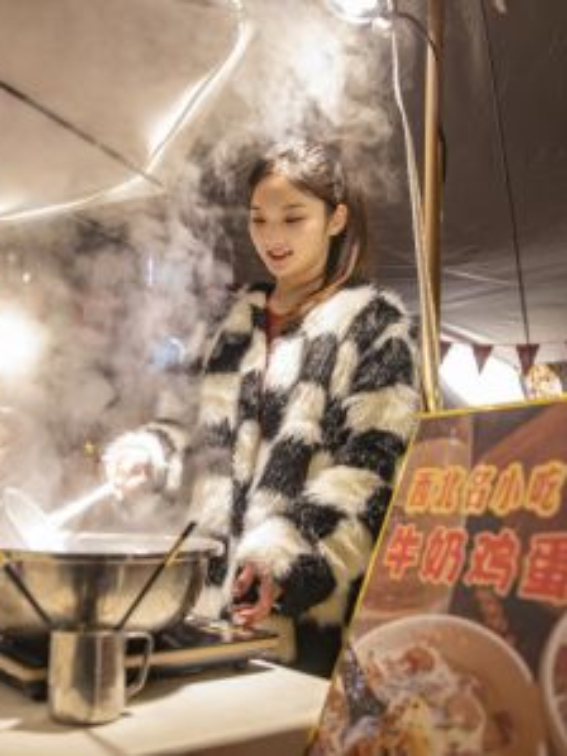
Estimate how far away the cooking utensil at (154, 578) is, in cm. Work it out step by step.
Edge pixels: (194, 520), (117, 631)
Real span ≈ 20.9 cm
Span in pixels = √((194 - 117)² + (631 - 520)²) = 135 px
Focal length ≈ 700 px
Distance = focal length × real span / span in pixels = 700 × 20.9 / 135 = 108.4 cm
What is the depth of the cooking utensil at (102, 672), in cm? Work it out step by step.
Edge pixels: (47, 676), (148, 676)
Real span ≈ 14.3 cm
Span in pixels = 148 - 47 = 101 px
Distance = focal length × real span / span in pixels = 700 × 14.3 / 101 = 99.1 cm
